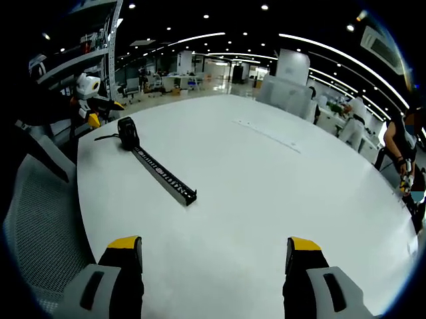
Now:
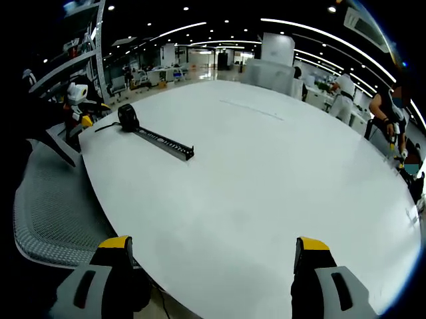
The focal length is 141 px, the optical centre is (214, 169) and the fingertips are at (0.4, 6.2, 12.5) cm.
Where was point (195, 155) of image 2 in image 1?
[197, 199]
